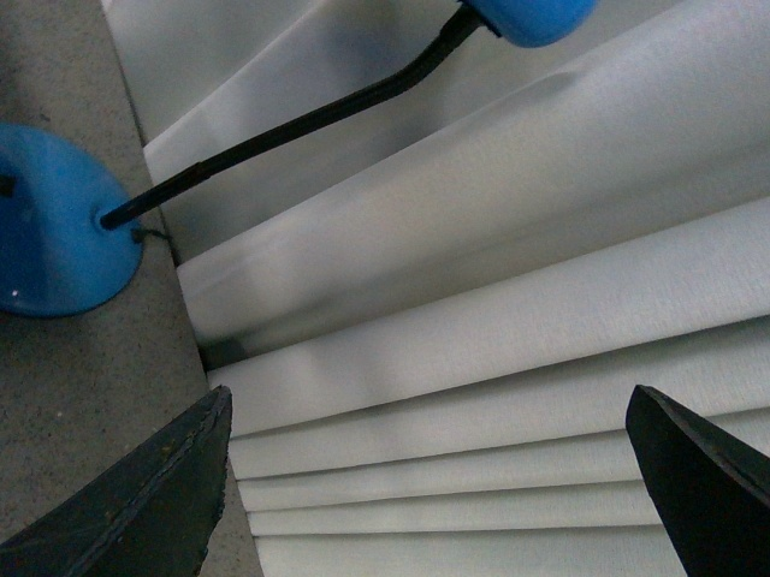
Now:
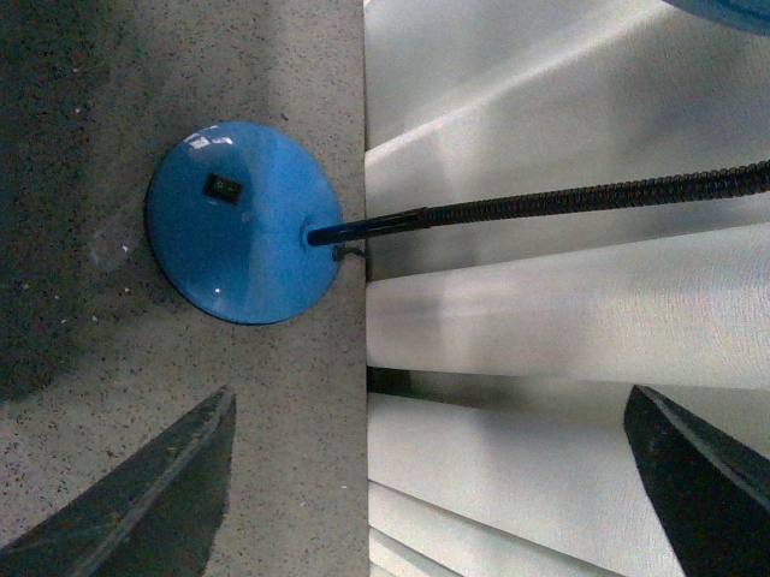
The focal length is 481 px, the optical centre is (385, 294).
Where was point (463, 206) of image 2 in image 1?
[229, 149]
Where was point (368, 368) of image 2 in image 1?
[199, 344]
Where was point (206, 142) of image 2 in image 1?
out of view
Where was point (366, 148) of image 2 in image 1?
[143, 142]
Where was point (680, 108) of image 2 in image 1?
[372, 55]
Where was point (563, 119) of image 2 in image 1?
[298, 79]
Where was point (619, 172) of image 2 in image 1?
hidden
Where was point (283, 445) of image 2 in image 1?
[128, 423]
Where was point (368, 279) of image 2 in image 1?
[177, 261]
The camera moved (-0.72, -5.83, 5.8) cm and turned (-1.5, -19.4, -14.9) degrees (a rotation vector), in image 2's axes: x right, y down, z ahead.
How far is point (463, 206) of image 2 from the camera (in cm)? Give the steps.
In image 1: (229, 149)
Lens distortion: small
Without the rotation = (229, 149) rotated by (1.5, 19.4, 14.9) degrees = (437, 127)
Disparity in y = 127 - 206 = -79 px
Pixels from centre = 127 - 294 = -167 px
Depth = (focal length * move down - pixels from centre * move ahead) / disparity = (481 * (-5.83) - (-167) * 5.8) / (-79) = (-2804.23 - (-968.6)) / (-79) = -1835.63 / (-79) = 23.2 cm
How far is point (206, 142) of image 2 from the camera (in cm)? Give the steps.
In image 1: out of view, so can't triangulate
Depth ≈ 30.7 cm
